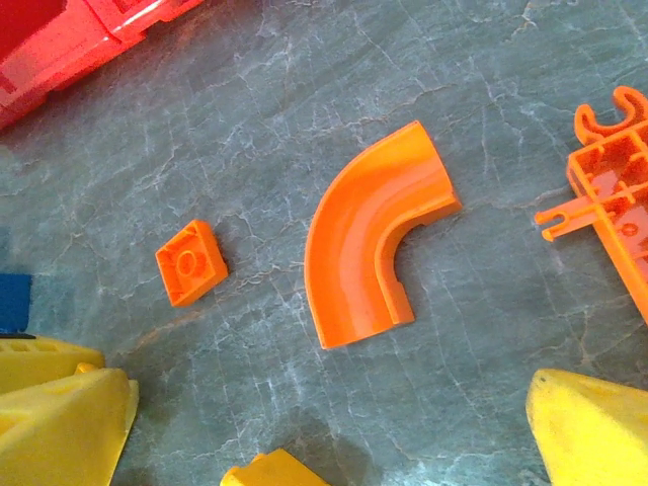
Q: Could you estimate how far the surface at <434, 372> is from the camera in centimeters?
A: ~14.2 centimeters
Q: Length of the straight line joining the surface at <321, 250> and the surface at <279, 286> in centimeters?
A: ~3.7 centimeters
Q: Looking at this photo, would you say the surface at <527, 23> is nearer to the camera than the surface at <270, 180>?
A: yes
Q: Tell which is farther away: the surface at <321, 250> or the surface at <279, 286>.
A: the surface at <279, 286>
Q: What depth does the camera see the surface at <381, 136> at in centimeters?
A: ~16.6 centimeters
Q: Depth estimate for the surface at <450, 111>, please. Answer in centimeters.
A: ~15.3 centimeters
